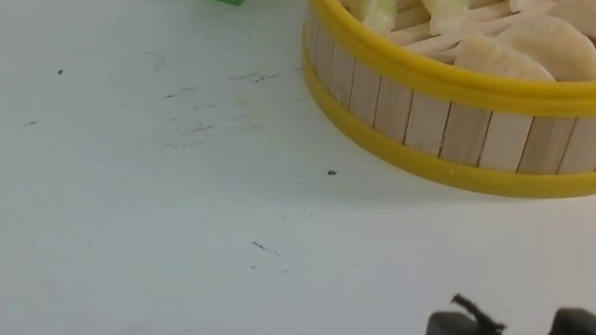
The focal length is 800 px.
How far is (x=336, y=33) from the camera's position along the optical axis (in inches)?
16.19

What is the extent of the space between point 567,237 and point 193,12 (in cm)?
26.5

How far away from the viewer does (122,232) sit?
38.2cm

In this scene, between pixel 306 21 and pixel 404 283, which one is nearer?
pixel 404 283

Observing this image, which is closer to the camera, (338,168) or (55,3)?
(338,168)

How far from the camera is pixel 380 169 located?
0.423 metres

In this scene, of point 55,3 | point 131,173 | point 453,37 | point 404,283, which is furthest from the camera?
point 55,3

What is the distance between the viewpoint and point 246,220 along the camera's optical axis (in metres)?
0.393

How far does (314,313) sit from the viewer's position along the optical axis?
1.166ft

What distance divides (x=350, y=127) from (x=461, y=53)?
0.066 m

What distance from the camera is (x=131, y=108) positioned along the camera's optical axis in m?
0.449

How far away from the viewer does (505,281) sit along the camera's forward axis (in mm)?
374

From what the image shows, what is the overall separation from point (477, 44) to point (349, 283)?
0.141 meters

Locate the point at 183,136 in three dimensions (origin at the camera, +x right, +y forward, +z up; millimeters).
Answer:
(-62, 434, 17)

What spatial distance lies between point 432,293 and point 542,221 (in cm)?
7.2

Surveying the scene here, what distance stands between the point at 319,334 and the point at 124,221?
11.1 cm

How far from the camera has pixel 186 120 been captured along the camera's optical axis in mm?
444

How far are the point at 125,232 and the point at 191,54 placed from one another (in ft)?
0.478

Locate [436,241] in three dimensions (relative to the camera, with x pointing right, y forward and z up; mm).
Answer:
(64, 390, -35)

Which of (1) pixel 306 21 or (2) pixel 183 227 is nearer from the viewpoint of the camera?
(2) pixel 183 227

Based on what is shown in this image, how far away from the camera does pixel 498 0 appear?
1.598 feet

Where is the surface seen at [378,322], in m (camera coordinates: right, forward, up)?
(0.034, 0.354, -0.067)

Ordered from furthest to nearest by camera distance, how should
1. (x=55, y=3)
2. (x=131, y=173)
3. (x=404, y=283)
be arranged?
(x=55, y=3) → (x=131, y=173) → (x=404, y=283)
